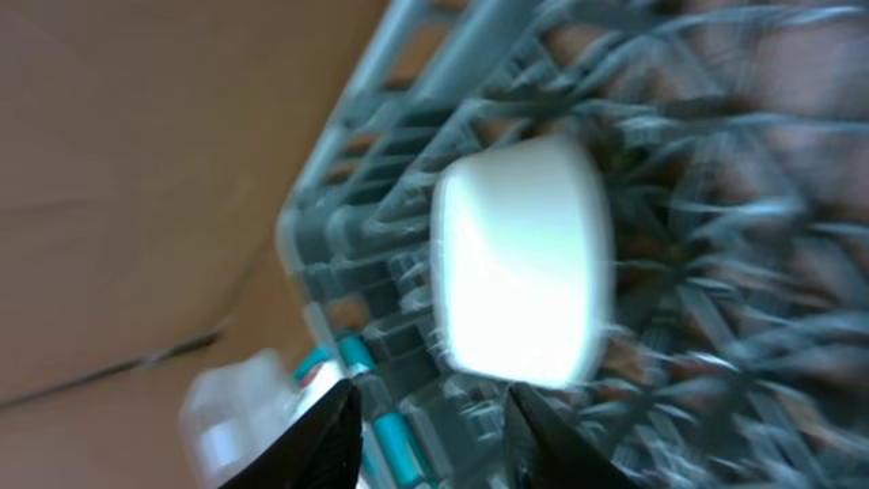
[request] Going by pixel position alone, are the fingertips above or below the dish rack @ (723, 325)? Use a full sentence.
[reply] In the image, the fingertips are below the dish rack @ (723, 325).
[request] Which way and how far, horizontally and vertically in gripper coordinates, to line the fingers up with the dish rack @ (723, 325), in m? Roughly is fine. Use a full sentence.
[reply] The sideways and vertical offset from the gripper's axis to the dish rack @ (723, 325) is 0.14 m to the right and 0.05 m down.
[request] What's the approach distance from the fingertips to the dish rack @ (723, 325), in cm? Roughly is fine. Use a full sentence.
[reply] For the fingertips to be even with the dish rack @ (723, 325), the arm must advance 10 cm.
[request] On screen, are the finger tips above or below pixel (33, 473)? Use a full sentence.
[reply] In the image, the finger tips are above pixel (33, 473).
